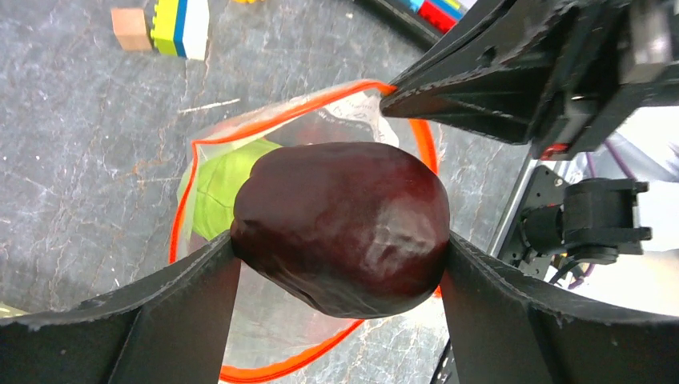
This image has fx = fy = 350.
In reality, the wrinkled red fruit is 7.9 cm wide.
